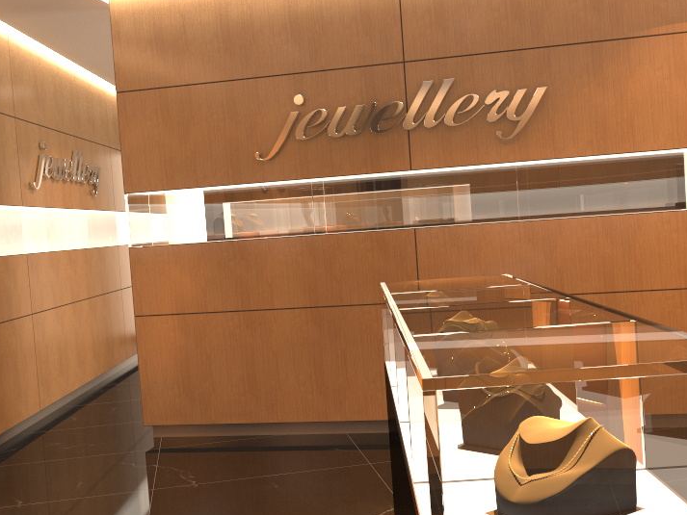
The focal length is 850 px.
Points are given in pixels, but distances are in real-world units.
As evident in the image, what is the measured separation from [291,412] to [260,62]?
8.30ft

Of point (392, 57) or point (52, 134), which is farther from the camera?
point (52, 134)

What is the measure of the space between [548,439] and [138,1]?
18.2 ft

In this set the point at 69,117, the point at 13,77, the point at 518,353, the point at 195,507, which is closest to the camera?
the point at 518,353

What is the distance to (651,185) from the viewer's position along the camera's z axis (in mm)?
5626

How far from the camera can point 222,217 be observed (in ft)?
20.4

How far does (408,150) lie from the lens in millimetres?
5925

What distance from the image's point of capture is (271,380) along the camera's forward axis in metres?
6.21

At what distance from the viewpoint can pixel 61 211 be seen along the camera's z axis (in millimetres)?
8188

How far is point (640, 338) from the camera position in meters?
1.81

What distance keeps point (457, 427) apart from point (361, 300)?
178 inches

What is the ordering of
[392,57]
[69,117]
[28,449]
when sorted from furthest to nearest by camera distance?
1. [69,117]
2. [28,449]
3. [392,57]

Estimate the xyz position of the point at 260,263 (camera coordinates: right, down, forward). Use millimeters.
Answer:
(-599, 42, 6178)

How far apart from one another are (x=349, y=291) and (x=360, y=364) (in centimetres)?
53

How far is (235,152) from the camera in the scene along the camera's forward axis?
6171 mm

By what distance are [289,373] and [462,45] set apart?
8.55 ft

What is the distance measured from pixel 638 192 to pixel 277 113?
253cm

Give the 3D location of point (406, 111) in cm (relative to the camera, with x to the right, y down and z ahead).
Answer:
(43, -101, 591)

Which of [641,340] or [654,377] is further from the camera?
[641,340]

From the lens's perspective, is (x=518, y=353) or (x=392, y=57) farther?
(x=392, y=57)

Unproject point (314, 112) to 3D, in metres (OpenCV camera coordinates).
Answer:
(-0.20, -1.02, 5.99)

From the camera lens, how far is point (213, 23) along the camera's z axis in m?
6.16

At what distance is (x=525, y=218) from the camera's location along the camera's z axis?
19.0 feet
